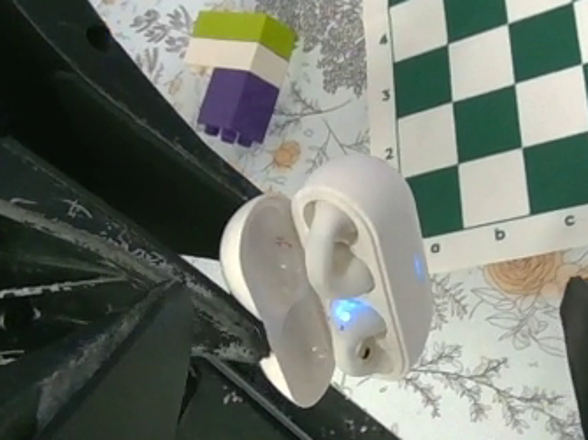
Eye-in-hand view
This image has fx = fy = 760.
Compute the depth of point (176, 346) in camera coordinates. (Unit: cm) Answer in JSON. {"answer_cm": 14.6}
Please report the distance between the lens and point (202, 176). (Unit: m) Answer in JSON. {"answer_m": 0.196}
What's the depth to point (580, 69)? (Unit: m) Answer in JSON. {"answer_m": 0.376}
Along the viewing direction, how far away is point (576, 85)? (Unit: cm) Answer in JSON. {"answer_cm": 37.6}
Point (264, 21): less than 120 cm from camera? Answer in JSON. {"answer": true}
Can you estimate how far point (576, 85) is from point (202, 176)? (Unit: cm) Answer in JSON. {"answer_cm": 25.3}
